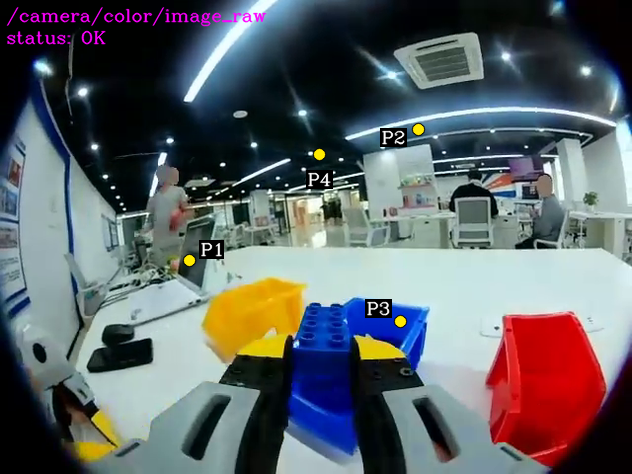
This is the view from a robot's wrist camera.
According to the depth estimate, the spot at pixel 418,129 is 3.68 m from the camera.
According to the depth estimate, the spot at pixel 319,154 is 4.73 m from the camera.
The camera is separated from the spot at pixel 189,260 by 0.63 m.
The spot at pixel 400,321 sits 0.23 m from the camera.
